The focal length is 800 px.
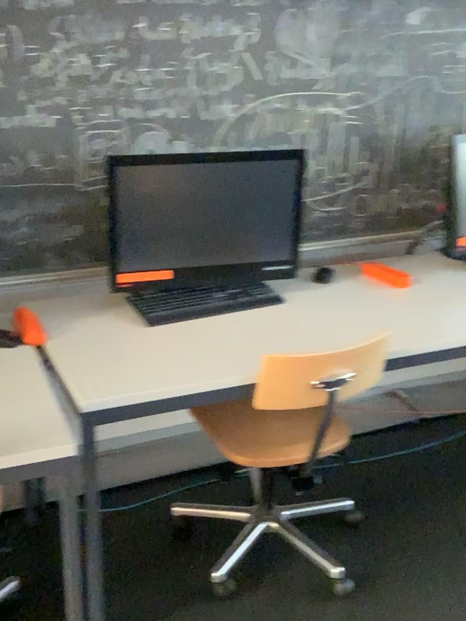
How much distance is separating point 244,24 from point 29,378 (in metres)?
1.28

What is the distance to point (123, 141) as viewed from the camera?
7.97 feet

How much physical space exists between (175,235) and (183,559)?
977 mm

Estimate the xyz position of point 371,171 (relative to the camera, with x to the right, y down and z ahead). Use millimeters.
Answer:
(484, -485, 2834)

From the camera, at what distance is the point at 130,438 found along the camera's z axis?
2.95 m

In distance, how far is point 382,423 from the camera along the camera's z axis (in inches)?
127

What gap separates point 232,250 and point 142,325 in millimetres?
372

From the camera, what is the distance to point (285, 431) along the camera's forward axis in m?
2.22

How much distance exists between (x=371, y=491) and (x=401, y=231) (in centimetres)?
95

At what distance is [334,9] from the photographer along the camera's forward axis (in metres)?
2.55

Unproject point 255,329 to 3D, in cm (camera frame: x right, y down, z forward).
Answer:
(6, 5, 223)

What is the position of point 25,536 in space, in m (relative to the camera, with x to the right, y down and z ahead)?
(-0.65, 0.71, 2.48)

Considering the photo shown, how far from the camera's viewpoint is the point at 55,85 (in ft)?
7.50

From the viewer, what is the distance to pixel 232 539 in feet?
8.16

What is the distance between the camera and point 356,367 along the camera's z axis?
2027mm

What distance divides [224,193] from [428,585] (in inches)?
50.4

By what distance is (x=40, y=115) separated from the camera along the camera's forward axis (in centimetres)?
230
